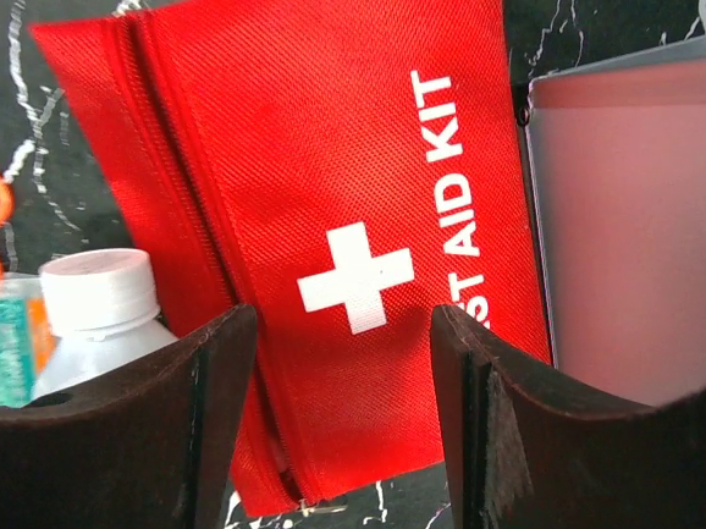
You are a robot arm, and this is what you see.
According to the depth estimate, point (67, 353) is 13.9 centimeters from the camera.
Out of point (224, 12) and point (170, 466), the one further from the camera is point (224, 12).
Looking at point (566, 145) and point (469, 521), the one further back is point (566, 145).
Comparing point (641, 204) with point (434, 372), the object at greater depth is point (434, 372).
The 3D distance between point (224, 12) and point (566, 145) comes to 10.7 centimeters.
